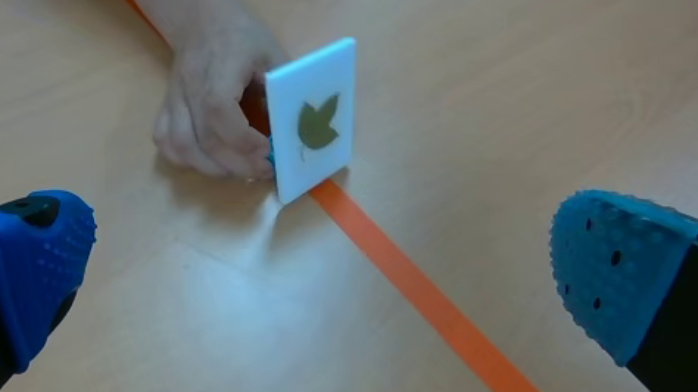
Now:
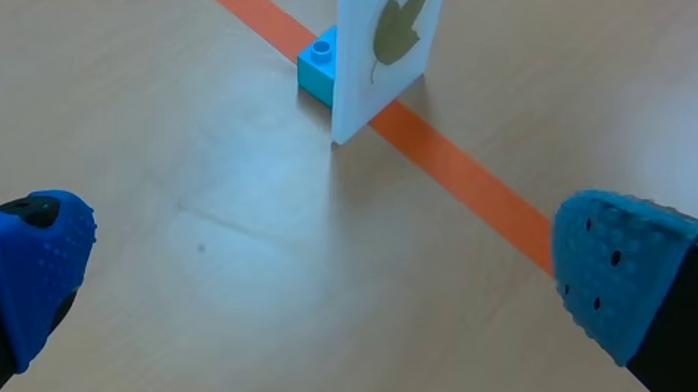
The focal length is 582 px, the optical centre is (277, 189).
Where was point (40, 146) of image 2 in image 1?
[85, 187]
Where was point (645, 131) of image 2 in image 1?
[500, 218]
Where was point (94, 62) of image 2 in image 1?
[129, 135]
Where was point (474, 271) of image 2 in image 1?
[365, 298]
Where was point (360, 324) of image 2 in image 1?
[282, 323]
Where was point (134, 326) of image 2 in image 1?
[134, 309]
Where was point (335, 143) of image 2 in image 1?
[281, 203]
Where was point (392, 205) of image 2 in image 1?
[317, 249]
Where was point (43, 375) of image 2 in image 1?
[70, 333]
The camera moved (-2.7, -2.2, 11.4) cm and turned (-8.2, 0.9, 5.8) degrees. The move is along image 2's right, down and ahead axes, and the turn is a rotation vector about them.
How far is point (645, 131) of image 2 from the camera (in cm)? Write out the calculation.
Same point in image 1: (500, 218)
Lens distortion: small
With the camera's turn undone = (500, 218) rotated by (8.2, -0.9, -5.8) degrees = (488, 112)
Parallax in x = 488 - 645 = -157 px
Pixels from centre = 488 - 277 = 211 px
Depth = (focal length · move right - pixels from centre · move ahead) / parallax = (582 · (-2.7) - 211 · 11.4) / (-157) = (-1571.4 - 2405.4) / (-157) = -3976.8 / (-157) = 25.3 cm
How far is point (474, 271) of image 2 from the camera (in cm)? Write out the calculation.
Same point in image 1: (365, 298)
Lens distortion: small
With the camera's turn undone = (365, 298) rotated by (8.2, -0.9, -5.8) degrees = (361, 205)
Parallax in x = 361 - 474 = -113 px
Pixels from centre = 361 - 277 = 84 px
Depth = (focal length · move right - pixels from centre · move ahead) / parallax = (582 · (-2.7) - 84 · 11.4) / (-113) = (-1571.4 - 957.6) / (-113) = -2529 / (-113) = 22.4 cm
